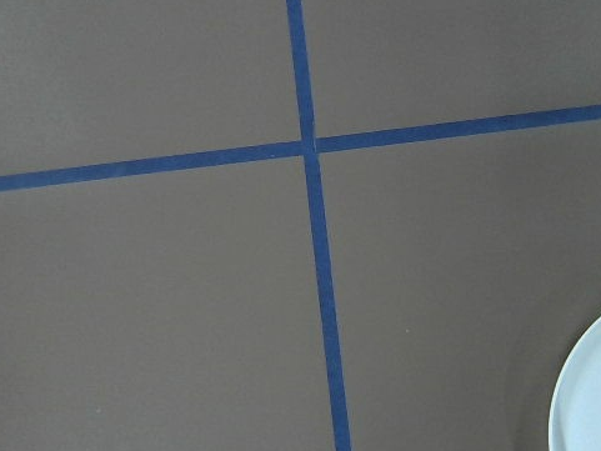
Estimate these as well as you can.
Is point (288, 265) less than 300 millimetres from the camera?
Nope
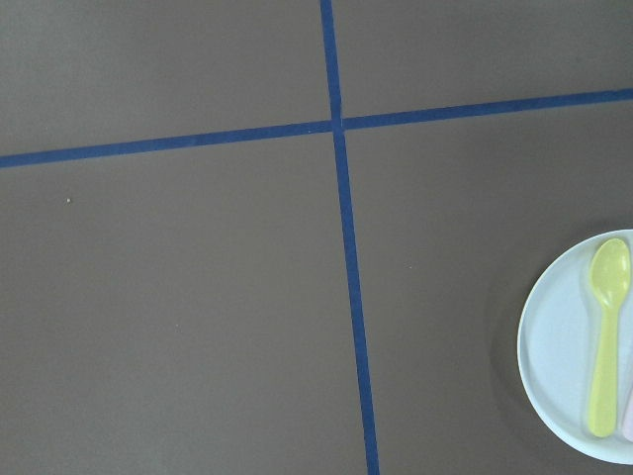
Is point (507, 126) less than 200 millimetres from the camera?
Nope
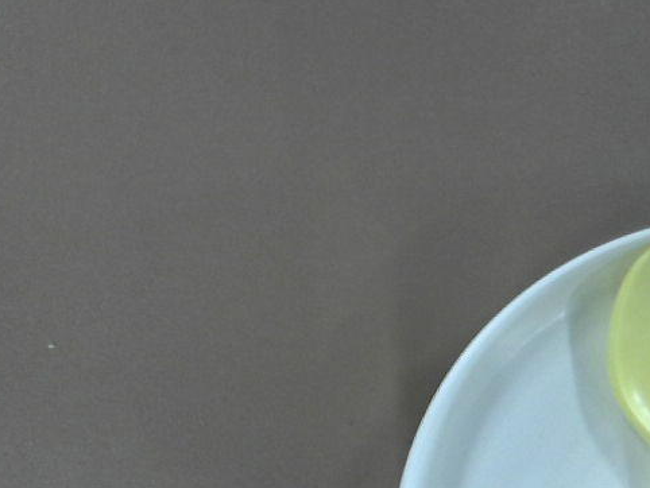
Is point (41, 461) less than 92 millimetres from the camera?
Nope
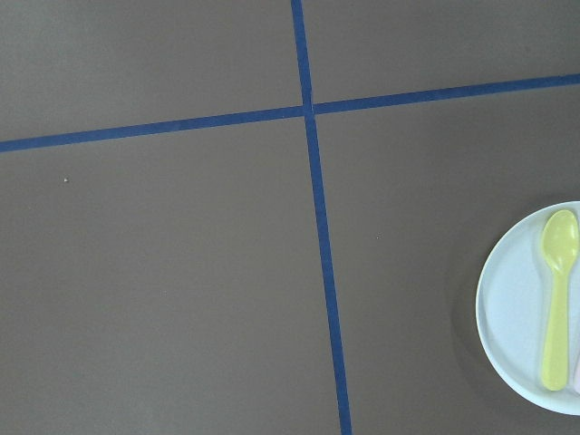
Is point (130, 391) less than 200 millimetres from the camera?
Nope
